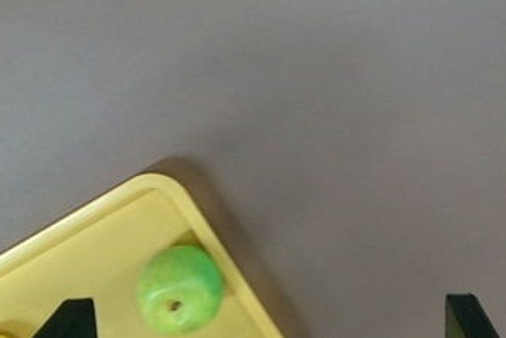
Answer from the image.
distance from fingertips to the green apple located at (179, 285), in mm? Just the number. 424
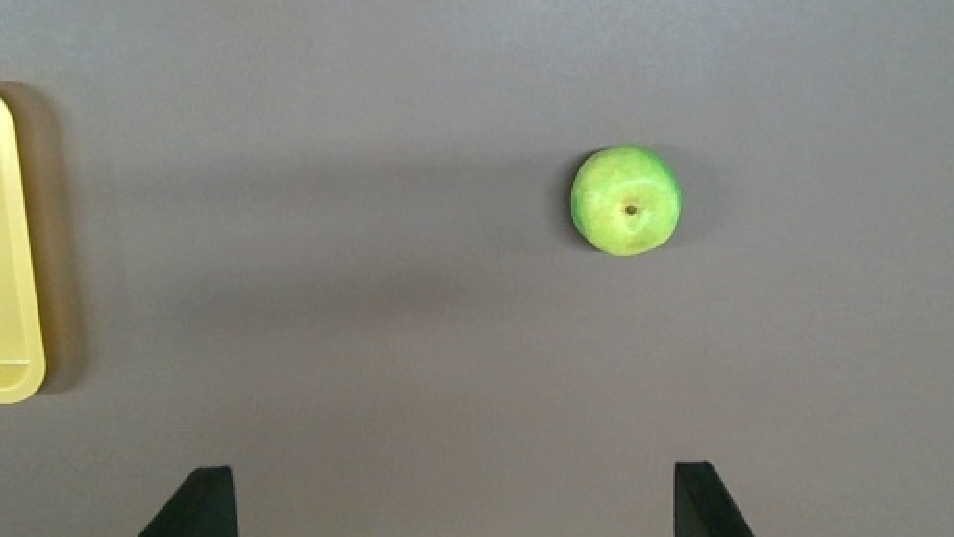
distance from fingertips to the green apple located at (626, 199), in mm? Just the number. 392
